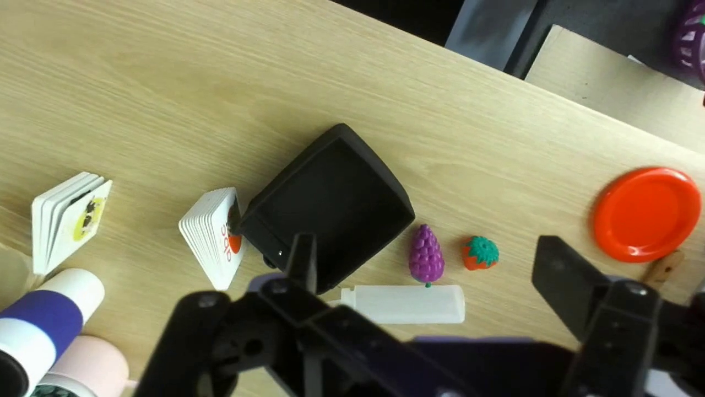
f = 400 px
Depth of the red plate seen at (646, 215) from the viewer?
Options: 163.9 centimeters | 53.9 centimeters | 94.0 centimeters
53.9 centimeters
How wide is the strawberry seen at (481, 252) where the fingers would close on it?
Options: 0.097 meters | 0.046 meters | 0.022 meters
0.046 meters
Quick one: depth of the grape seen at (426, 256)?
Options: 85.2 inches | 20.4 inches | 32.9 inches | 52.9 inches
20.4 inches
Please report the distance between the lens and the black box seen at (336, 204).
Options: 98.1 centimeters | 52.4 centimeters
52.4 centimeters
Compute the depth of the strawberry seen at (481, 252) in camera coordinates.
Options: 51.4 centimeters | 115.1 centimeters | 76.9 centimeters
51.4 centimeters
